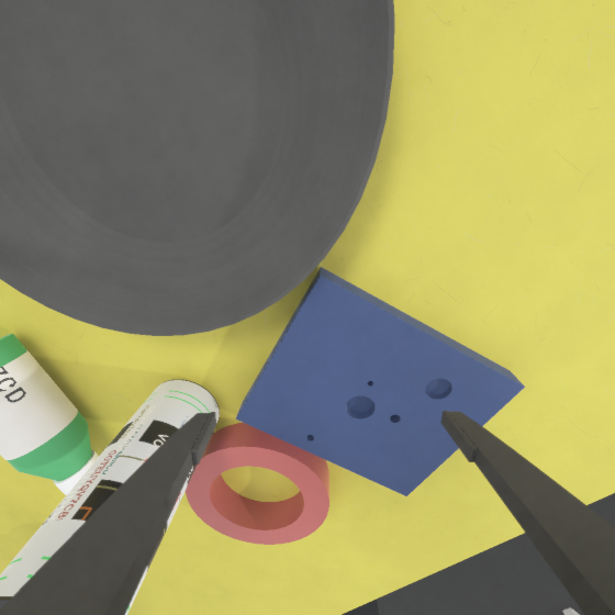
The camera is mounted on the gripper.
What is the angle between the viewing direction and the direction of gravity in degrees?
24°
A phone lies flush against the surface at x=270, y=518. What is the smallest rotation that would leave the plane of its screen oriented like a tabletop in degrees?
90°
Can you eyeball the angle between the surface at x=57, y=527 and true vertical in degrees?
0°
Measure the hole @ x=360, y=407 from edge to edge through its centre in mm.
20 mm
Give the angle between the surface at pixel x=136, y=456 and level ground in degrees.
90°
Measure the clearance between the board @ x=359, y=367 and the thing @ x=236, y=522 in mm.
4 mm
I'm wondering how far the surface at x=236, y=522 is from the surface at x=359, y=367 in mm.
183 mm
